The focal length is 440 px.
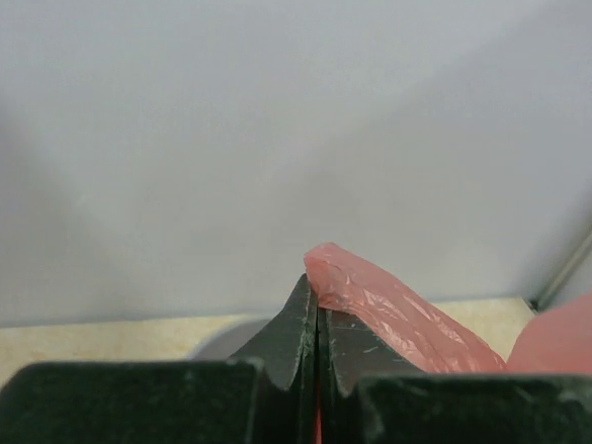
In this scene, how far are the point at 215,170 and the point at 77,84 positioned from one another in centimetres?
19.8

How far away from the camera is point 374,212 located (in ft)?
2.45

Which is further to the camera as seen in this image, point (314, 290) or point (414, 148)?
point (414, 148)

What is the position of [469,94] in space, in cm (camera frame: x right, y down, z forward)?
(25.7, -18.9, 63.7)

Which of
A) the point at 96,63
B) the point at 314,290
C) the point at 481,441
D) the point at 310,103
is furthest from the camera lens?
the point at 310,103

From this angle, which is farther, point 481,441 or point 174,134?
point 174,134

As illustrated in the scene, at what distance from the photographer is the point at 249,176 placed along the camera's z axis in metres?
0.65

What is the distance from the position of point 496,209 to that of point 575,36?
1.027ft

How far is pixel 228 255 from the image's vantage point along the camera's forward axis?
29.15 inches

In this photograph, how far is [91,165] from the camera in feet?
1.95

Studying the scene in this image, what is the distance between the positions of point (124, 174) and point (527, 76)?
600 millimetres

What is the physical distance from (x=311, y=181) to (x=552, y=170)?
45.0 centimetres

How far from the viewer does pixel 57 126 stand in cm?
55.3

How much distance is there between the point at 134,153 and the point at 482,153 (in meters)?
0.54

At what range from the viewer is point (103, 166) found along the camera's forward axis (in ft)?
1.96

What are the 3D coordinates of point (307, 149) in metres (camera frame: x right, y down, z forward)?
(0.017, -0.106, 0.644)

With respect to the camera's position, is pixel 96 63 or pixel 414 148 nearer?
pixel 96 63

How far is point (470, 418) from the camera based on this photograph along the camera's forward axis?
0.099 ft

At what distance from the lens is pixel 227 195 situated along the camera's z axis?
66.6 centimetres

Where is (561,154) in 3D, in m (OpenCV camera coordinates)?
(0.470, -0.120, 0.748)

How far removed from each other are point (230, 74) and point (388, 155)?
270 mm

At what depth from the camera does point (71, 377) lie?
34 millimetres

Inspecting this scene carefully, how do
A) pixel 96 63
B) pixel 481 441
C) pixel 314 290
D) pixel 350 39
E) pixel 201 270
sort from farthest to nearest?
pixel 201 270
pixel 350 39
pixel 96 63
pixel 314 290
pixel 481 441
